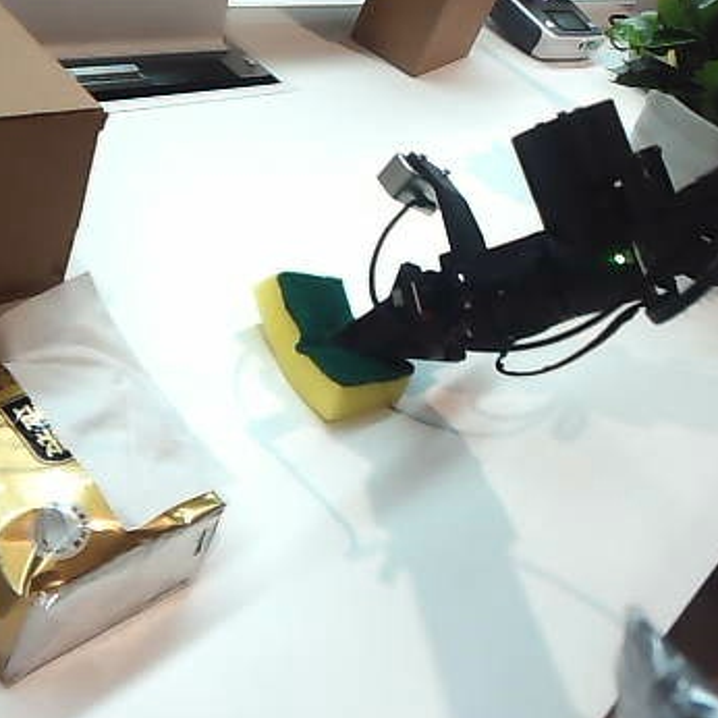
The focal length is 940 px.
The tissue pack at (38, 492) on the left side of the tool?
yes
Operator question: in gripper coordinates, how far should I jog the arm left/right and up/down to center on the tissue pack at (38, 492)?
left 116 mm; down 180 mm
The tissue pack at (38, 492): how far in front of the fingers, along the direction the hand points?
224 mm
